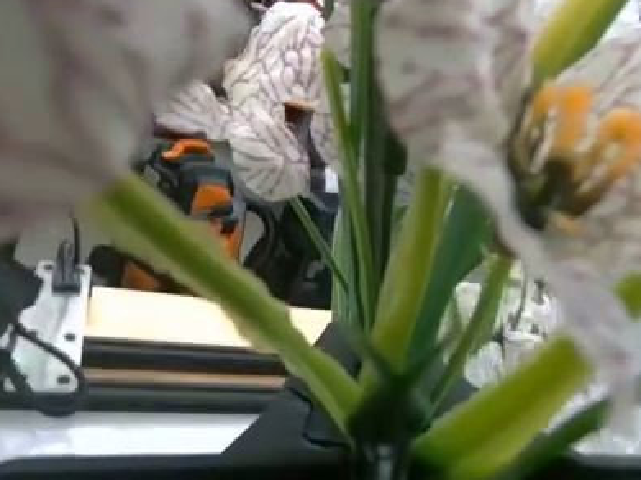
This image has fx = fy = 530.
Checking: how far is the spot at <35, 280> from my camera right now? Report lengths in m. ~0.375 m
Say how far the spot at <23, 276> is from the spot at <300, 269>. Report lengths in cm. ~179.0 cm
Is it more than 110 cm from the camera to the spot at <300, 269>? yep
